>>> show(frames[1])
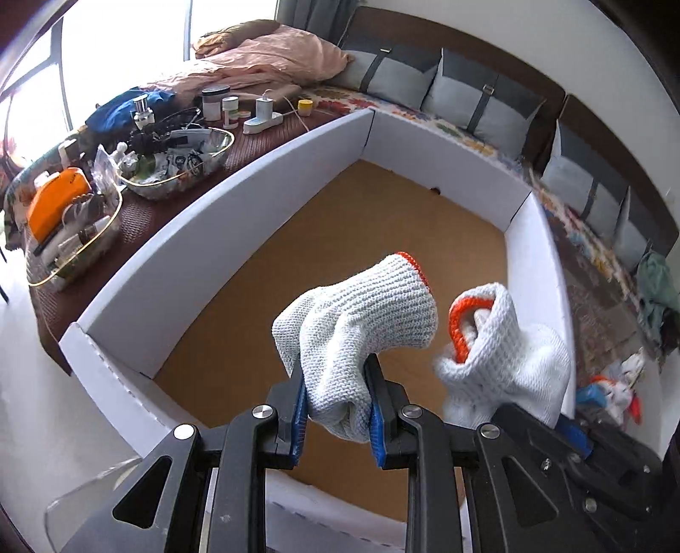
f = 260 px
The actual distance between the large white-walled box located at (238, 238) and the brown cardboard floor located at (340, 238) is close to 0.122 meters.
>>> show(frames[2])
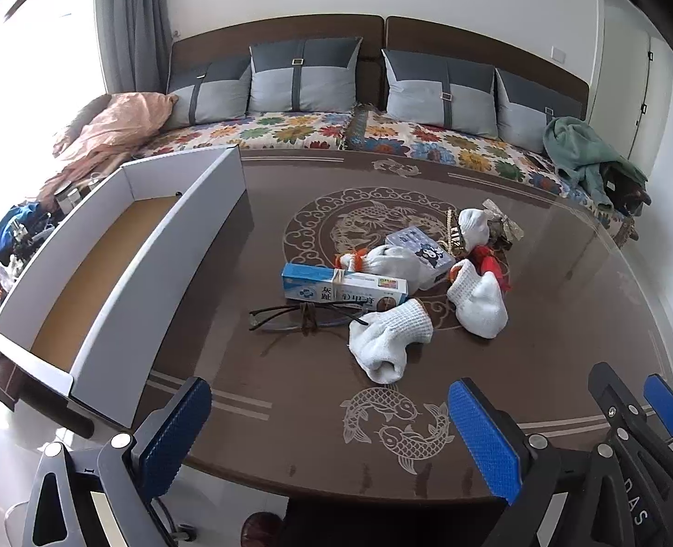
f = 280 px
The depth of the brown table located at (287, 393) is 0.265 meters.
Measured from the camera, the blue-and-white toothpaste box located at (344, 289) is 0.317 meters away.
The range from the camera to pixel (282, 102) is 1.228 meters.
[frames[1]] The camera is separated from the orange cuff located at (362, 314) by 0.106 meters.
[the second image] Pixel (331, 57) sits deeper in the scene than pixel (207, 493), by 0.446 meters.
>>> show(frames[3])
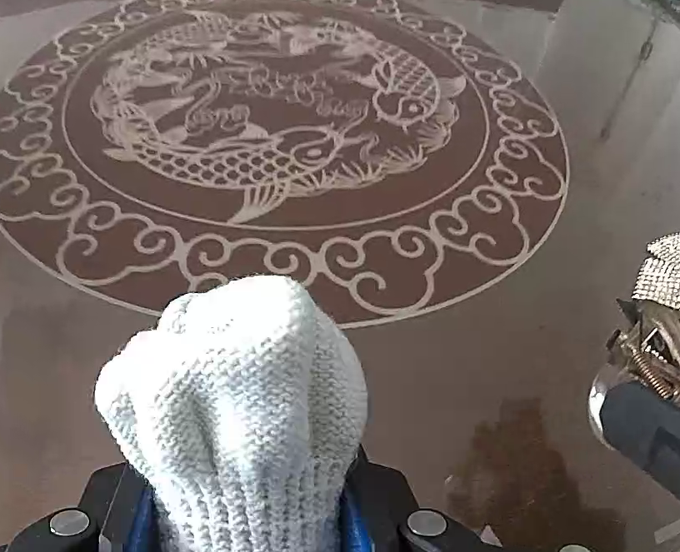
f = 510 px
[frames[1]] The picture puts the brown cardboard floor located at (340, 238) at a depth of 0.296 meters.
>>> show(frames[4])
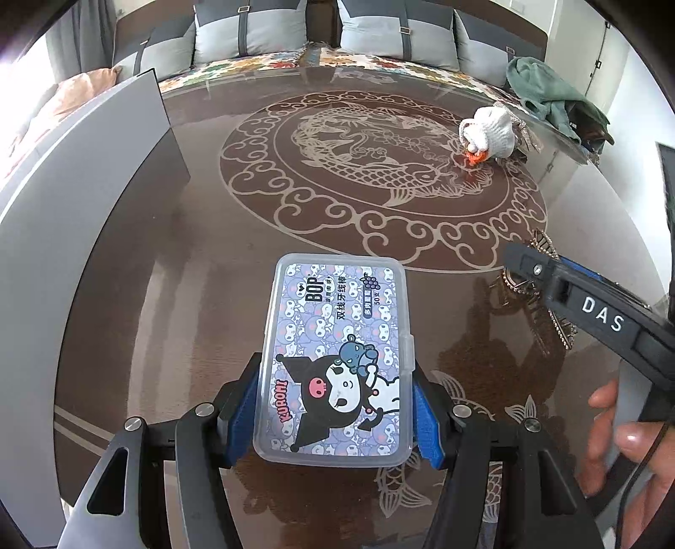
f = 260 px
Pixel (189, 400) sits 0.114 meters from the camera.
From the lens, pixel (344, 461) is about 0.079 meters away.
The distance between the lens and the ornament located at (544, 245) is 0.174 meters.
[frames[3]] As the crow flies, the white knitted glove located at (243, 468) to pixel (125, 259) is 0.151 meters.
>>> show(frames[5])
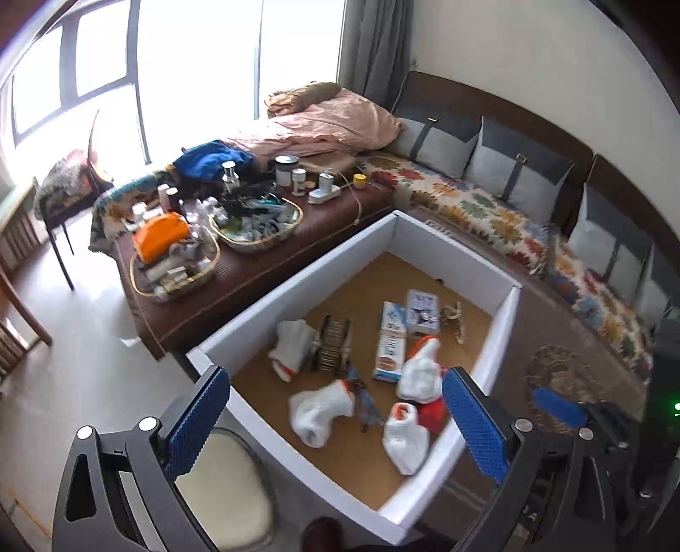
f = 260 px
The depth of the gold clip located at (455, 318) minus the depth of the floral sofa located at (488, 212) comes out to -0.550 meters.
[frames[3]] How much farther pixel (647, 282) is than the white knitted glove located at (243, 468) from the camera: 0.060 meters.
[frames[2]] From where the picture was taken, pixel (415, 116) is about 1.160 meters away.
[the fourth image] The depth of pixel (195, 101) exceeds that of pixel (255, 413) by 0.221 meters.
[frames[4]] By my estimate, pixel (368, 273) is 0.111 meters from the camera.
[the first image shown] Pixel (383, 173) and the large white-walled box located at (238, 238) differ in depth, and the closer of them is the large white-walled box located at (238, 238).
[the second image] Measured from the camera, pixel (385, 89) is 1.233 meters away.
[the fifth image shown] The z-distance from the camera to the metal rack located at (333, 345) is 0.372 meters.
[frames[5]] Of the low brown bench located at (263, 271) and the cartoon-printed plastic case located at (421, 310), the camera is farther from the low brown bench.
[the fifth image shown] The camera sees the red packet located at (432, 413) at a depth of 0.325 meters.
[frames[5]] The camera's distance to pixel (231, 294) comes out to 0.596 meters.
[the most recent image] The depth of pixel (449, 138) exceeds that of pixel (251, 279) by 0.530 meters.
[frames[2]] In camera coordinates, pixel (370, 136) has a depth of 0.976 meters.
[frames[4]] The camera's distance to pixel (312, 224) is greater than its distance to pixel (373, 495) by 0.073 meters.
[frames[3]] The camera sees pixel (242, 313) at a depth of 0.087 meters.
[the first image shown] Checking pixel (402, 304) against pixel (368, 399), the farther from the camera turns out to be pixel (402, 304).
